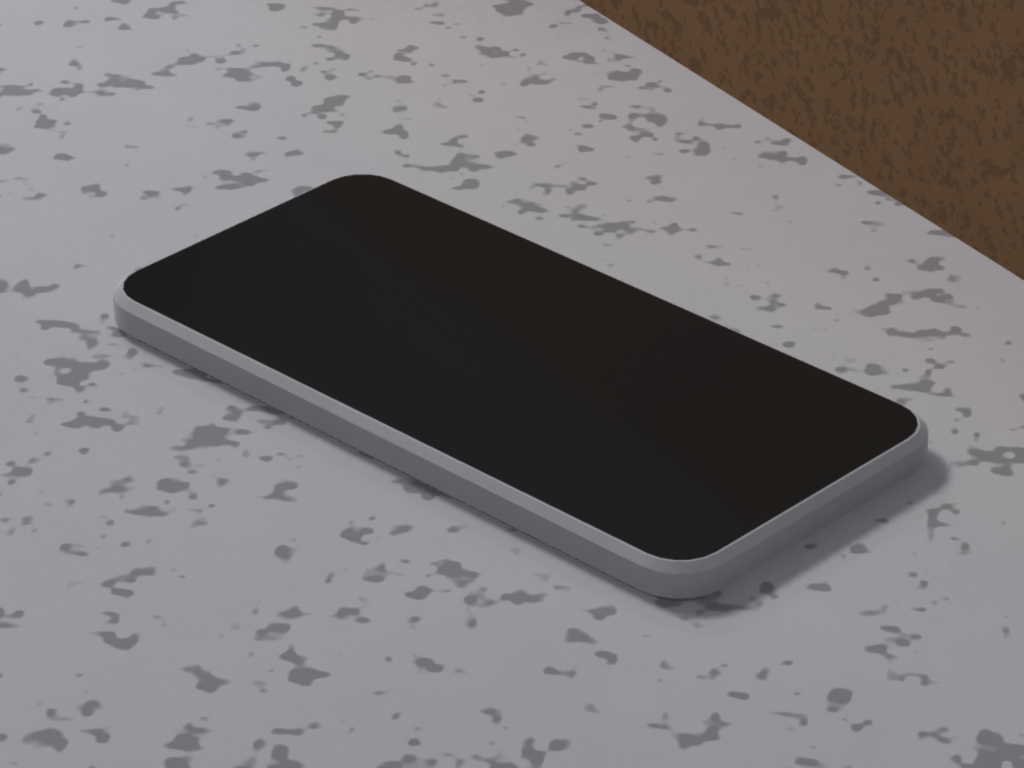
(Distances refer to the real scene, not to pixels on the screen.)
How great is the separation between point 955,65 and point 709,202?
0.061 m

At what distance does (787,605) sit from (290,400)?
108 mm

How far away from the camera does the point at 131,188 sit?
0.845 metres

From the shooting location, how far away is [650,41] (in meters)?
0.904

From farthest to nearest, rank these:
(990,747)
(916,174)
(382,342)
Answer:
(916,174), (382,342), (990,747)

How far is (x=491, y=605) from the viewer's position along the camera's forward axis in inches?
27.94

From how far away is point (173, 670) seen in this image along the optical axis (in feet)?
2.271

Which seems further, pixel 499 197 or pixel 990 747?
pixel 499 197

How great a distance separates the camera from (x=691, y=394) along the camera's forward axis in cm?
75.6

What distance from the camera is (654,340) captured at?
2.537 ft

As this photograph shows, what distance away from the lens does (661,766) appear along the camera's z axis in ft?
2.192

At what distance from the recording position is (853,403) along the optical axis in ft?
2.470

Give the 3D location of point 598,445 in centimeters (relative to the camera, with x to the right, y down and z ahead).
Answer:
(1.5, 1.1, 74.0)

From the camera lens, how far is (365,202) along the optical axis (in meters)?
0.822

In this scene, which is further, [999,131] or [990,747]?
[999,131]

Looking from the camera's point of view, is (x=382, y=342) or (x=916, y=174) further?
(x=916, y=174)

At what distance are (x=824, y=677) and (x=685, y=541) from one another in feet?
0.125

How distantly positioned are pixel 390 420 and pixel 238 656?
69mm

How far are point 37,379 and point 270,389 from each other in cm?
4.7

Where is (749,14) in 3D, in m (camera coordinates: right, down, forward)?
(0.050, -0.078, 0.868)

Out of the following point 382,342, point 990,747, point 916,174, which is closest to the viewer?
point 990,747

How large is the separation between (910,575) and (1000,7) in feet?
0.432

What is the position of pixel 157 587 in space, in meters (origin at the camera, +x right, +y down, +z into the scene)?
(-0.061, 0.035, 0.715)
